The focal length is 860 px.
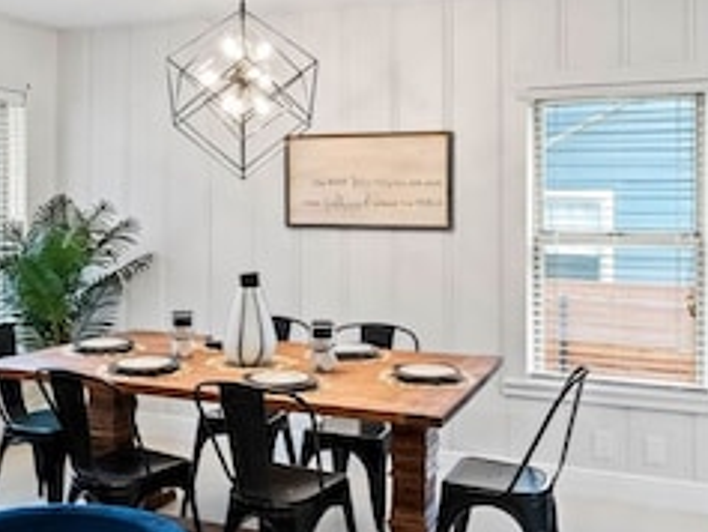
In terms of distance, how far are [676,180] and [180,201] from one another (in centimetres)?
291

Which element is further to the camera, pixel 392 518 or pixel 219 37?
pixel 219 37

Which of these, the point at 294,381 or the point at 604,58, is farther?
the point at 604,58

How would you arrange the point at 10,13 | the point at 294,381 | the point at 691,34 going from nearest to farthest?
the point at 294,381 → the point at 691,34 → the point at 10,13

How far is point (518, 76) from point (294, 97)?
4.35 ft

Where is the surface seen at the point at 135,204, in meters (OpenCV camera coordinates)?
(-1.42, -0.40, 5.51)

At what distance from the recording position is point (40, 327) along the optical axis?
4.97 meters

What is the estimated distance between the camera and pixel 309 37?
5020 mm

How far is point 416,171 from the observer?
190 inches

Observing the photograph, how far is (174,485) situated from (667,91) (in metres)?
3.00

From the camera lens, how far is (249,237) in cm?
524

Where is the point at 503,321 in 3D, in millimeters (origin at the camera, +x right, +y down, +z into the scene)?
(797, 292, 4692)

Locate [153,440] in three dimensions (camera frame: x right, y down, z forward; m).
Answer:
(-1.28, 1.10, 5.42)

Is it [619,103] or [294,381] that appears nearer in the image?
[294,381]

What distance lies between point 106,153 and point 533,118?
2758 millimetres

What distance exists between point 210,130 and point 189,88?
29cm

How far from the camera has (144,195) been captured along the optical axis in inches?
216

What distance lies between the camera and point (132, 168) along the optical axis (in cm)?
550

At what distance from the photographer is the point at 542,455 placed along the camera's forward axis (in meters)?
4.70

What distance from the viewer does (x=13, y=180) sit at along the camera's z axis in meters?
5.40

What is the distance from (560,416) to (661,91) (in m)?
1.73

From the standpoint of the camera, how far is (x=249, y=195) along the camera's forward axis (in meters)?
5.23

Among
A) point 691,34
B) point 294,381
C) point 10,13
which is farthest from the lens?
point 10,13
